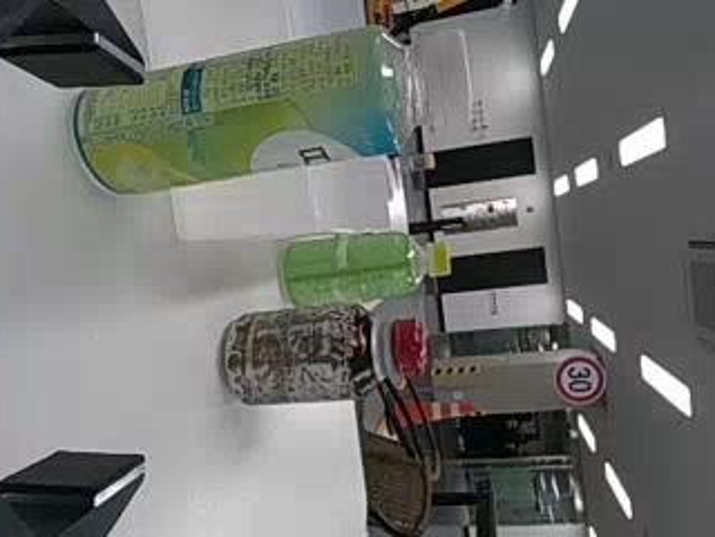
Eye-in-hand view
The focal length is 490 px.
> Check whether the distance from the camera to point <544, 135> is below 25 m.
yes
> Would you say point <36, 316> or point <537, 240> is farther from the camera?
Point <537, 240> lies farther out.
> Compute the depth of point <528, 97> in camera coordinates. [m]
10.34 m or so.
> Tell me the distance from the camera to point <492, 334>. [m]
10.79 m or so.
> does point <644, 213> sit closer to the lens than point <693, 298> does
no
> Now find how far point <544, 135> is from point <644, 213>. [m]
They're about 5.99 m apart.
> how far between point <528, 97> and point <492, 334>
[m]
Roughly 5.28 m in a straight line.
